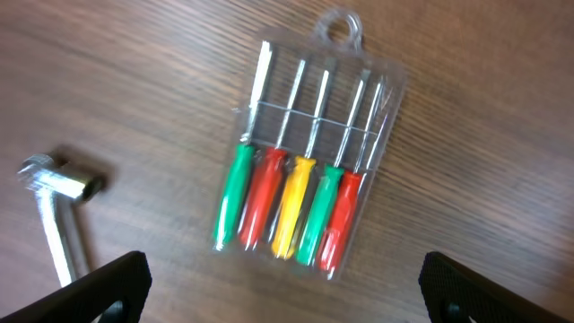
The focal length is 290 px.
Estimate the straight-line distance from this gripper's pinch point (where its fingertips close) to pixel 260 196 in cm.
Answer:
6.4

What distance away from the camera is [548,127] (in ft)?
0.484

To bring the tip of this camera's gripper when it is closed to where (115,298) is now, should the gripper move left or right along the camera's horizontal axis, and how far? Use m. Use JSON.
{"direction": "left", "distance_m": 0.045}

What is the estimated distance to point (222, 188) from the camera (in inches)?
6.26

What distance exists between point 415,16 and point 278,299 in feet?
0.554

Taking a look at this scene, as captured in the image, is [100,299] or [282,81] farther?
[282,81]

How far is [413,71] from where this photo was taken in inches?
5.67

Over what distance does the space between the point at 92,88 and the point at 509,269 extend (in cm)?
24.9

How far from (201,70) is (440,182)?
0.454ft

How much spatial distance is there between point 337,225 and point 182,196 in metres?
0.086

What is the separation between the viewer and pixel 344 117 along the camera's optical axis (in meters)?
0.150

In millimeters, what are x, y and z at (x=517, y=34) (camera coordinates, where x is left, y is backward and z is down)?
(-111, -139, -62)

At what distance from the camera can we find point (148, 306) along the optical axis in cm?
17.6

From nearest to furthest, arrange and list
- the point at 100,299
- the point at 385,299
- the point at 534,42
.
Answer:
the point at 100,299 < the point at 534,42 < the point at 385,299

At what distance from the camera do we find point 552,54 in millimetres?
141

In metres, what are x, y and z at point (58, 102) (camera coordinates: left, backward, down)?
(0.121, -0.153, -0.032)

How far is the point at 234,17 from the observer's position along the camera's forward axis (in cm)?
14.2

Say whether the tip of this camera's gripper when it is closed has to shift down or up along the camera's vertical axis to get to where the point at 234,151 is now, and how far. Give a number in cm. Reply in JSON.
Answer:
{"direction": "up", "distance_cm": 4.0}

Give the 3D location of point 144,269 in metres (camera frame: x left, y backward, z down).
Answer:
(0.046, -0.093, 0.034)

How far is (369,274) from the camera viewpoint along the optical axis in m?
0.167

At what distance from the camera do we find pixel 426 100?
0.147m

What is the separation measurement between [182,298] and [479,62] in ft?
0.681

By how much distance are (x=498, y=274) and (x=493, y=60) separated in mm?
118

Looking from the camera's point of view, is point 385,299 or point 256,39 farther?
point 385,299

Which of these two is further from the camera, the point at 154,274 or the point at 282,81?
the point at 154,274

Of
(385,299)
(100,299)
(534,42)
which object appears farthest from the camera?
(385,299)

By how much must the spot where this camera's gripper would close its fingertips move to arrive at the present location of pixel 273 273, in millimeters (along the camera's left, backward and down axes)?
(7, -73, 30)
